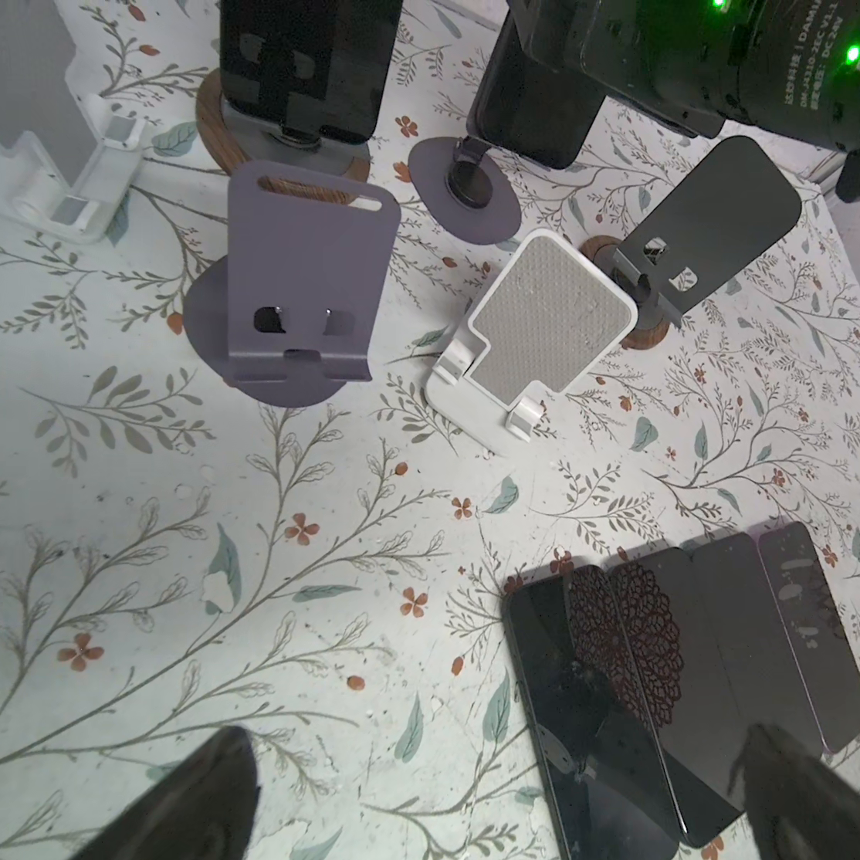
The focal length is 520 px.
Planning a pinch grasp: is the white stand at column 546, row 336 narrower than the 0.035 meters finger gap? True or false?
False.
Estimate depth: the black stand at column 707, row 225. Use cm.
32.8 centimeters.
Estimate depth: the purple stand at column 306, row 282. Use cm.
20.5 centimeters.
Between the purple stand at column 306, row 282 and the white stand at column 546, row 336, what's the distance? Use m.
0.117 meters.
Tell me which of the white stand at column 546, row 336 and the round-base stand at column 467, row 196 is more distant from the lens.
The round-base stand.
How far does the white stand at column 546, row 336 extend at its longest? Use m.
0.110 meters.
